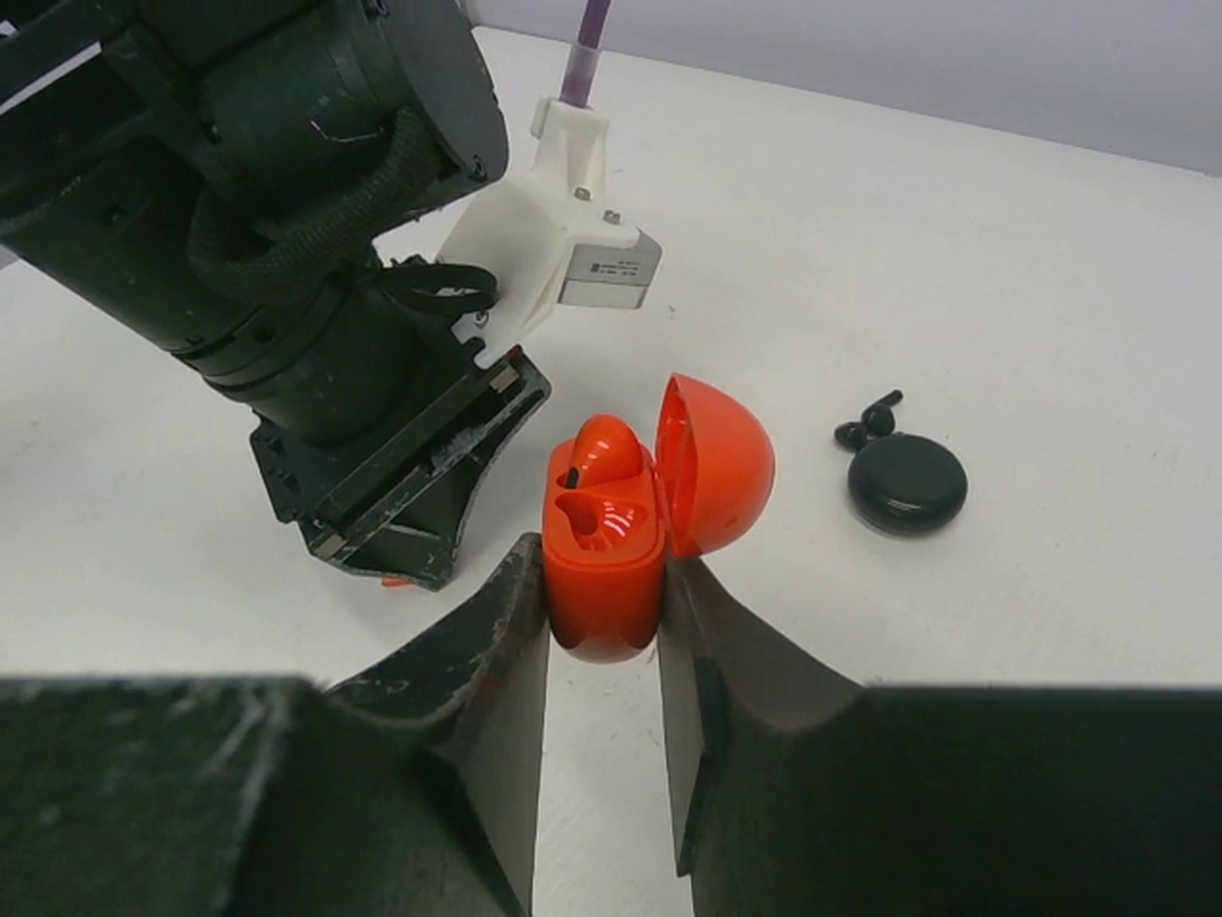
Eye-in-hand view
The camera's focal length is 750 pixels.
Can you estimate how wide the lid at column 715, row 457 actually is? I need it in inches.
=> Best guess: 0.8 inches.
